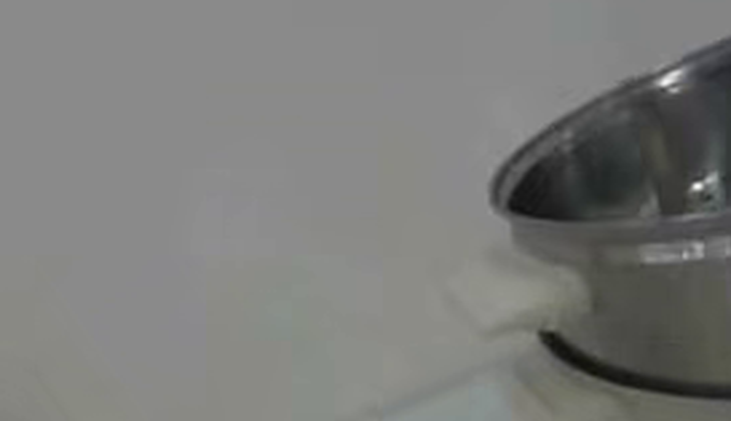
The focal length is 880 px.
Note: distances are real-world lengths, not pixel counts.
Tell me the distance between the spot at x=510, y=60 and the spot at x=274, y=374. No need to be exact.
approximately 32cm
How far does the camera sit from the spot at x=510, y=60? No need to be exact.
approximately 73cm
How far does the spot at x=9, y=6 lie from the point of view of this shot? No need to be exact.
approximately 67cm
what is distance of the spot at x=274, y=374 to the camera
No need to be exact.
approximately 76cm
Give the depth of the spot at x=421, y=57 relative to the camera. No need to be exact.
approximately 72cm
